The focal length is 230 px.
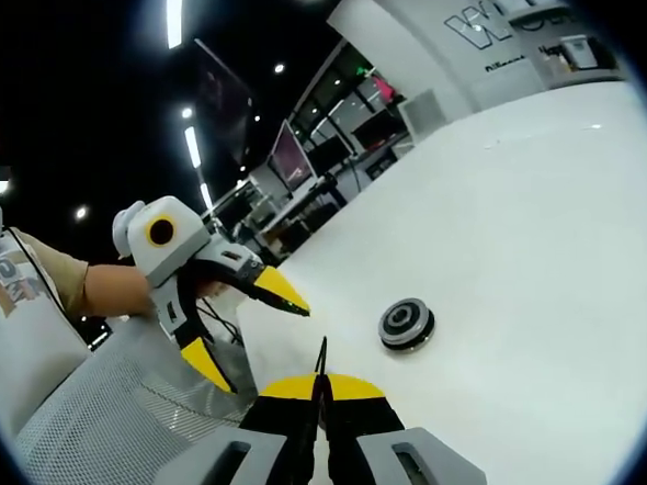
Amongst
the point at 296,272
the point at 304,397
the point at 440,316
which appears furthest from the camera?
the point at 296,272

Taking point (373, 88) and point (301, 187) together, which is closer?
point (301, 187)

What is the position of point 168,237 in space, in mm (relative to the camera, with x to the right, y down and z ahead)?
(-140, -7, 175)

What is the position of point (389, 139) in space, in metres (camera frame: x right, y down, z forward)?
(0.657, -1.030, 2.086)

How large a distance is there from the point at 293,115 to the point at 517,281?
4714 mm

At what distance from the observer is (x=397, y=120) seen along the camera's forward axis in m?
2.163

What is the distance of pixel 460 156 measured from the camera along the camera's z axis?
0.433m

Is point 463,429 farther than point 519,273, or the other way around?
point 519,273

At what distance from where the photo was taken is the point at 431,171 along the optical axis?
18.57 inches

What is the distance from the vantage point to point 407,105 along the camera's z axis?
1.471m

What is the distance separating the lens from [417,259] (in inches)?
9.62

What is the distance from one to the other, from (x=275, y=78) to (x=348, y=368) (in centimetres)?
378.6

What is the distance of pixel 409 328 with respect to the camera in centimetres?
14.7

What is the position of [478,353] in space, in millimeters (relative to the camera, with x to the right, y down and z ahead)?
(97, 67, 108)

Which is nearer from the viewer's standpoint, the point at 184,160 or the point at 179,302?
the point at 179,302

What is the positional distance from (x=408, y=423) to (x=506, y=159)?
1.286 ft

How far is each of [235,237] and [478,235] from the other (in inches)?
152.58

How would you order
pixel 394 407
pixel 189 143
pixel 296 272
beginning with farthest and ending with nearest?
1. pixel 189 143
2. pixel 296 272
3. pixel 394 407

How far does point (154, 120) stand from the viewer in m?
1.813

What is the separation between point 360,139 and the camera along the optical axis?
3.180 metres

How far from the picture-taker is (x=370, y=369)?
0.159m

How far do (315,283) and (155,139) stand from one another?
302.6cm

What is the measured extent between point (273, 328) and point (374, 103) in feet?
11.879
